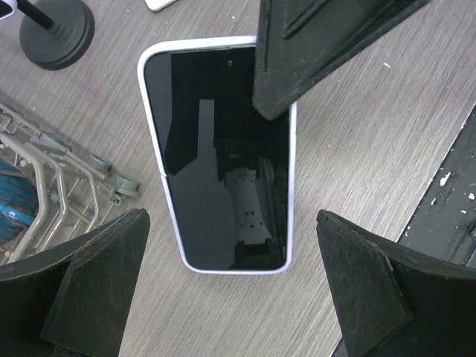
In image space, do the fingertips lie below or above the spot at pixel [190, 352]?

The fingertips appear above the spot at pixel [190, 352] in the image.

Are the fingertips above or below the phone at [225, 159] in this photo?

In the photo, the fingertips are below the phone at [225, 159].

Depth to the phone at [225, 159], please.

The distance from the camera to the phone at [225, 159] is 158 mm.

